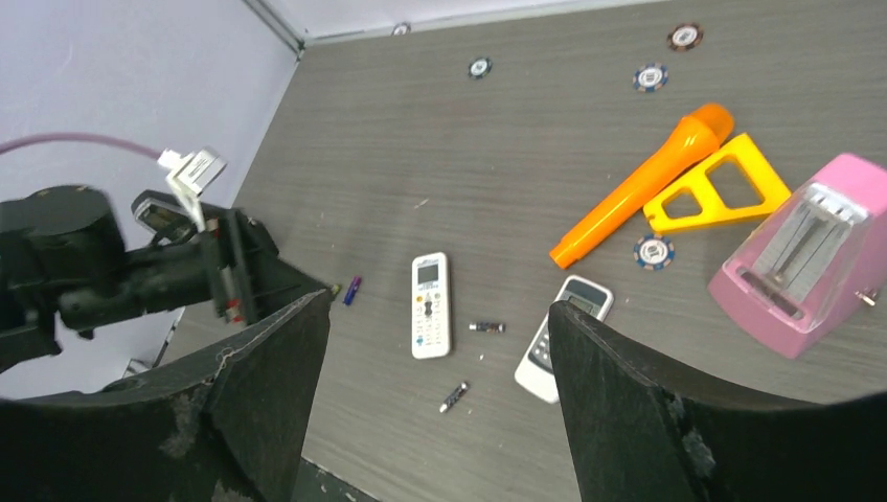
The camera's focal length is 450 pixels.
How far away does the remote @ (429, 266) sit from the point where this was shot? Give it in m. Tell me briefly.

Looking through the camera, the remote @ (429, 266) is about 0.58 metres away.

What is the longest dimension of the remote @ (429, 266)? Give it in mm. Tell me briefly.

The estimate for the length of the remote @ (429, 266) is 131 millimetres.

